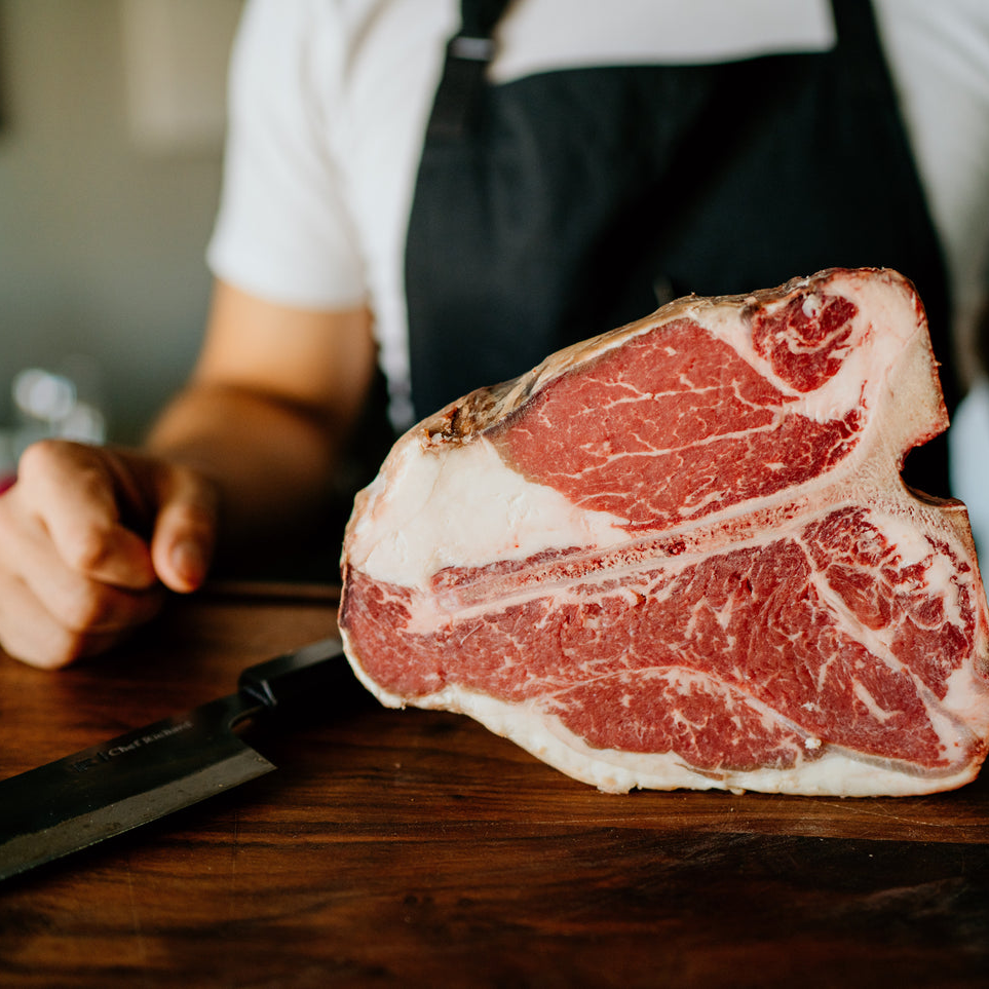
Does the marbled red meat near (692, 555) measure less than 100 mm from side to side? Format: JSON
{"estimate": false}
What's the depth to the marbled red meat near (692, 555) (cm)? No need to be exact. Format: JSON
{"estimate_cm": 42}
